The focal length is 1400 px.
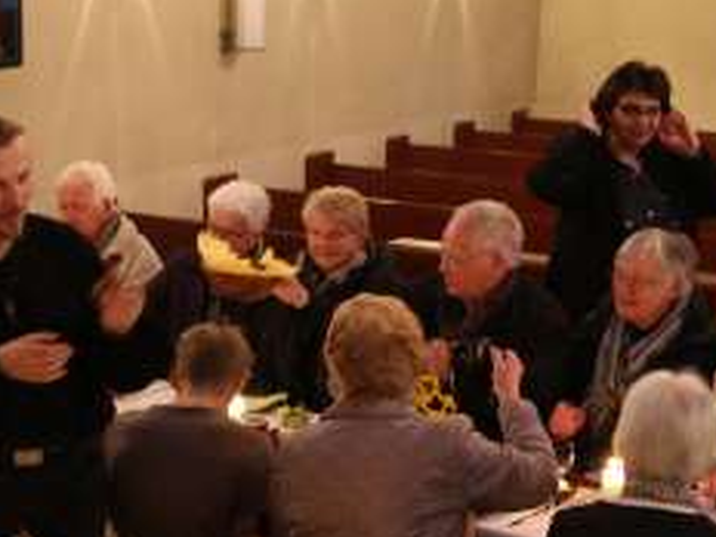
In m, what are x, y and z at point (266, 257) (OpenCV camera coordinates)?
(-0.32, -0.04, 4.94)

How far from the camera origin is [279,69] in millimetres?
8912

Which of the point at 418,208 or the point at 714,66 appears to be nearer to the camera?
the point at 418,208

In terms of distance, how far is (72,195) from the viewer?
5.63 metres

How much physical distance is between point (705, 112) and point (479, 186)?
3911mm

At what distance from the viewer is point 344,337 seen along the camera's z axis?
10.4 feet

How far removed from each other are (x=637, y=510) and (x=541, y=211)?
5225 mm

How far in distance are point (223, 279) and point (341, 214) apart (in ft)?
1.78

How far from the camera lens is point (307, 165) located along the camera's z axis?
9113 millimetres

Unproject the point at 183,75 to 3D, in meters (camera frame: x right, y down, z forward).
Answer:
(-1.00, -1.09, 8.02)

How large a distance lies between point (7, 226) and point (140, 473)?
70cm

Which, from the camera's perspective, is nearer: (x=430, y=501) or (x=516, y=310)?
(x=430, y=501)

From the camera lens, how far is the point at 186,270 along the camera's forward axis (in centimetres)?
582

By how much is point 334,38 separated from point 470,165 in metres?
1.25

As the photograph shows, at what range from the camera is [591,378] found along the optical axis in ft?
14.9

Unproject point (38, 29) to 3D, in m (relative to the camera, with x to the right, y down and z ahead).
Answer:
(-1.58, -1.18, 6.92)

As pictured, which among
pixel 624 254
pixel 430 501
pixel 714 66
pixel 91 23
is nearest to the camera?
pixel 430 501

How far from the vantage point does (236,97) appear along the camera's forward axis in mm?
8509

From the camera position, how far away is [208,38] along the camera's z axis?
8.17 m

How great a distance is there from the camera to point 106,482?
360 cm

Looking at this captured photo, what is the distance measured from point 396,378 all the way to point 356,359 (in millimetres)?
101

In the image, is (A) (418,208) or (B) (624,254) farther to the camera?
(A) (418,208)

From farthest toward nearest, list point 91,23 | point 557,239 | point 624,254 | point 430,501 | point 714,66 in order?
point 714,66 → point 91,23 → point 557,239 → point 624,254 → point 430,501
